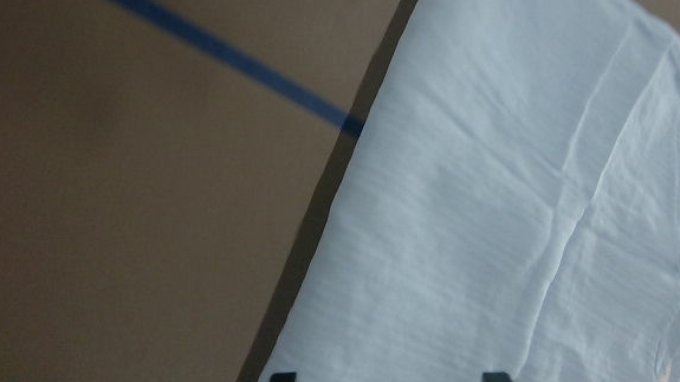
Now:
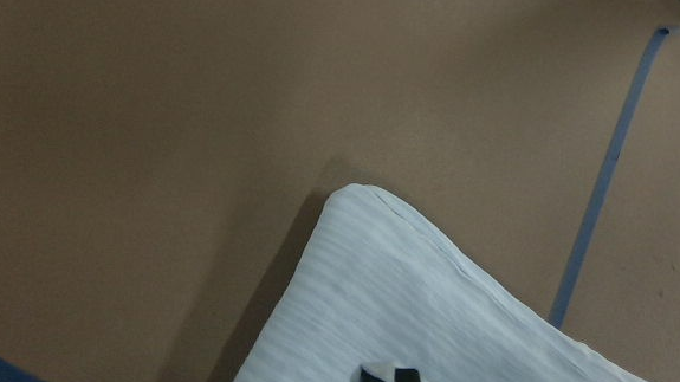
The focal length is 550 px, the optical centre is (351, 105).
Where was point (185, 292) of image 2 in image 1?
[331, 6]
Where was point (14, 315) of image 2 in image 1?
[227, 12]
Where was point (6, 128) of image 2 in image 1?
out of view
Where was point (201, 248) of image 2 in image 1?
out of view
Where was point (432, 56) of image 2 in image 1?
out of view
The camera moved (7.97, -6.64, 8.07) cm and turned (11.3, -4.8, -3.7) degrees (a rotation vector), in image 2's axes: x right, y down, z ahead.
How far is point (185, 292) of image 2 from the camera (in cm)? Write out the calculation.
Match in image 1: (331, 6)
Lens distortion: small
With the camera's turn undone = (331, 6) rotated by (-11.3, 4.8, 3.7) degrees = (380, 116)
Shift in x = 380 - 185 = 195 px
Pixels from centre = 380 - 351 = 29 px
Depth = (focal length * move right - pixels from centre * move ahead) / shift = (550 * 7.97 - 29 * 8.07) / 195 = (4383.5 - 234.03) / 195 = 4149.47 / 195 = 21.3 cm
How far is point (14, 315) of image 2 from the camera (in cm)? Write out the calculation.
Match in image 1: (227, 12)
Lens distortion: small
With the camera's turn undone = (227, 12) rotated by (-11.3, 4.8, 3.7) degrees = (279, 116)
Shift in x = 279 - 14 = 265 px
Pixels from centre = 279 - 351 = -72 px
Depth = (focal length * move right - pixels from centre * move ahead) / shift = (550 * 7.97 - (-72) * 8.07) / 265 = (4383.5 - (-581.04)) / 265 = 4964.54 / 265 = 18.7 cm
